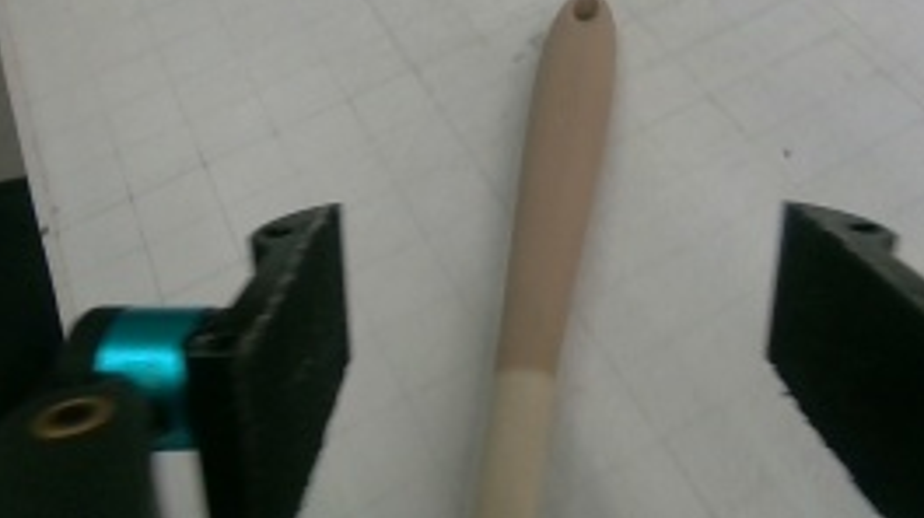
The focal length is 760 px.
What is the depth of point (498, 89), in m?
0.235
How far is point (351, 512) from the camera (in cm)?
17.2
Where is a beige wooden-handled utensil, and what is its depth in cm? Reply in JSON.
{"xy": [572, 82], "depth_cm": 21.7}
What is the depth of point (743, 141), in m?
0.216
